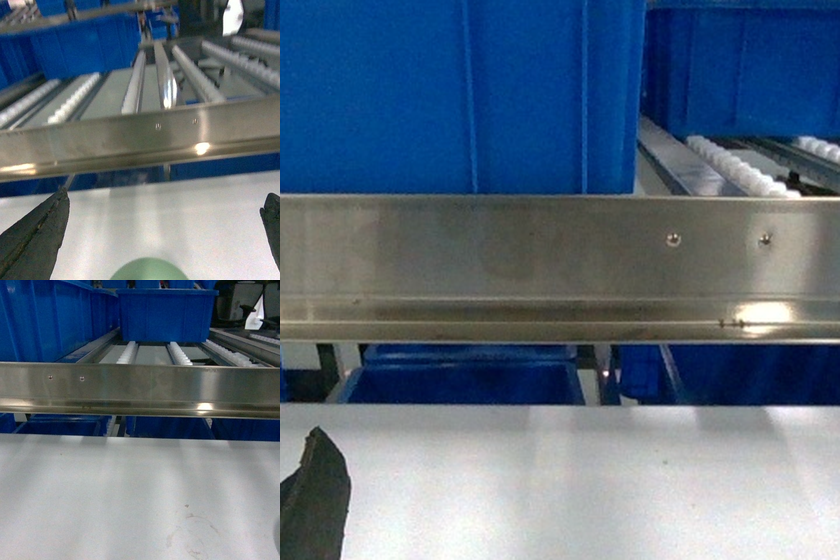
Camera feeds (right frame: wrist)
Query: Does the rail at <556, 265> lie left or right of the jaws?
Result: Left
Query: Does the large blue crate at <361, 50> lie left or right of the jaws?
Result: Left
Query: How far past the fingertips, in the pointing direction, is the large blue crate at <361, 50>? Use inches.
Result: 12.8 inches
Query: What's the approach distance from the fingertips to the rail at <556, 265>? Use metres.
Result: 0.301 metres
